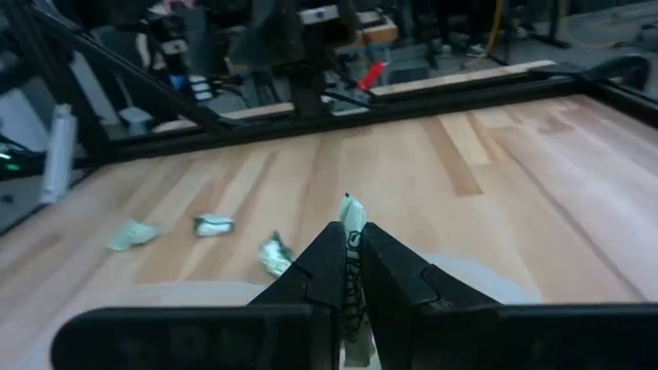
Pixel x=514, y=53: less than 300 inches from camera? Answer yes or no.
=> yes
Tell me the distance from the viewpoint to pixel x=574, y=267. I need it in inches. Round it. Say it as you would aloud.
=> eight inches
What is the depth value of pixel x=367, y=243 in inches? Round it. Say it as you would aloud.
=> four inches
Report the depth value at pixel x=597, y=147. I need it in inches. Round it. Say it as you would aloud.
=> twelve inches
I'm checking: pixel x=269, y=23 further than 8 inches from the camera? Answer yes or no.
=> yes
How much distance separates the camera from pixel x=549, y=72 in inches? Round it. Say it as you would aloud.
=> eighteen inches
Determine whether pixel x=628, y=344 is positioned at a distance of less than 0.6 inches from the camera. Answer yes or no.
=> no
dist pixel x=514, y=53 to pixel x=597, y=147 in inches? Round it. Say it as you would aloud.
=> one hundred twenty-four inches
